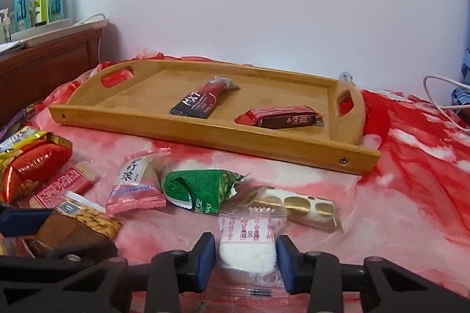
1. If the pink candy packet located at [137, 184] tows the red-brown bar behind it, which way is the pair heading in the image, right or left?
left
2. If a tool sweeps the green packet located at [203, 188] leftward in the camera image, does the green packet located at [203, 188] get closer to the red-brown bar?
no
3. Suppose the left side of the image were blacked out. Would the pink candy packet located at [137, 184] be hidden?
yes
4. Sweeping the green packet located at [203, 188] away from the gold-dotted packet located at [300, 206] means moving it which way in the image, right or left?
left
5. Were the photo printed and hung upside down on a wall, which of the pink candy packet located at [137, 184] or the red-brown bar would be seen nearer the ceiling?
the pink candy packet
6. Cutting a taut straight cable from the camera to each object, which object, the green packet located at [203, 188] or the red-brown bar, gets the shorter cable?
the green packet
